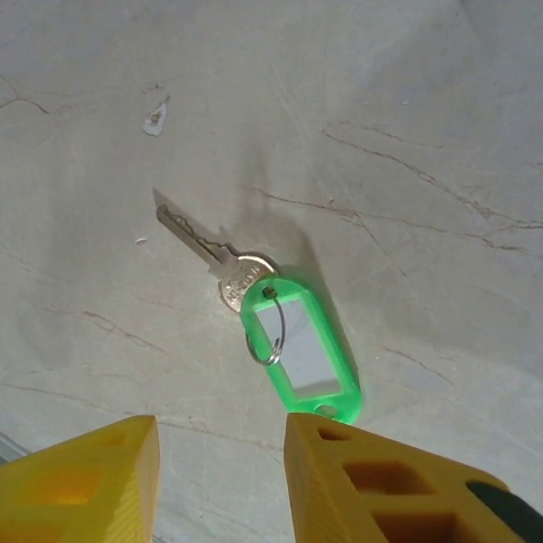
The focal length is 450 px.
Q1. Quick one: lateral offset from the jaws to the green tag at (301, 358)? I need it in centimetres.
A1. 2.3 cm to the right

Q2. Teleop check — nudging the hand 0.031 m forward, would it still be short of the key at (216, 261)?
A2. Yes

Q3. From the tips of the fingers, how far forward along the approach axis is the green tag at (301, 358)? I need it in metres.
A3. 0.034 m

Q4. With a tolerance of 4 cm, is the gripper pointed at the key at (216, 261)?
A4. Yes

